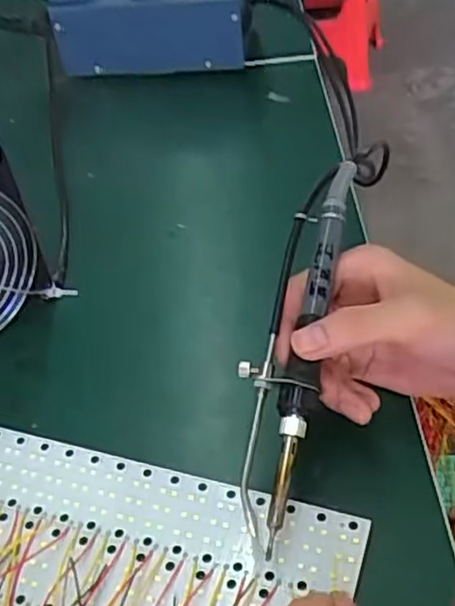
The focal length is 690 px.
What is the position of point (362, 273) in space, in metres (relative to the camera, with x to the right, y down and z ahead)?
(0.071, -0.015, 0.365)

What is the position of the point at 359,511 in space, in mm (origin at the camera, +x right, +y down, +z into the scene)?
(65, 104, 331)

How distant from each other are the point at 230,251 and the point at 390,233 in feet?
3.782

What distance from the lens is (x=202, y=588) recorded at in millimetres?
310

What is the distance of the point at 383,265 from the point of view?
36.2 centimetres

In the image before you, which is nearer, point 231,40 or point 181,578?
point 181,578

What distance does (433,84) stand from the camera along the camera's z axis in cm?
228.0

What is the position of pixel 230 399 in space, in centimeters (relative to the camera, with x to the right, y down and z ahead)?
(0.2, 5.7, 39.6)

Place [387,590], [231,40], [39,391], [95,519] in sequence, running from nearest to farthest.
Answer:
[387,590]
[95,519]
[39,391]
[231,40]

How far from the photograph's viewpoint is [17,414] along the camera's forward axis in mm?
403

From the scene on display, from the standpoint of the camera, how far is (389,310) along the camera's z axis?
333 mm

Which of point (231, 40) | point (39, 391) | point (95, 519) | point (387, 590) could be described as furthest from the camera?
point (231, 40)

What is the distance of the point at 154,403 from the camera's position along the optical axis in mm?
412

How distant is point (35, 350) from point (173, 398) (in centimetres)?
9.9

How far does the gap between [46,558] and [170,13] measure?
495 millimetres

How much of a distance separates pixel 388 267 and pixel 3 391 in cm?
23.9

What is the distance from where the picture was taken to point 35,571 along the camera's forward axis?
0.325 metres

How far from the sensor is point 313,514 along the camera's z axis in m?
0.333

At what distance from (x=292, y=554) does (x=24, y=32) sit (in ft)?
1.913

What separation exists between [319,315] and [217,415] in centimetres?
9.1

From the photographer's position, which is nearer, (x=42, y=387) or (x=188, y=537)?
(x=188, y=537)

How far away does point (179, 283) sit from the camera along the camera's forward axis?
19.50 inches

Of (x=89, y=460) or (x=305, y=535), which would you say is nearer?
(x=305, y=535)
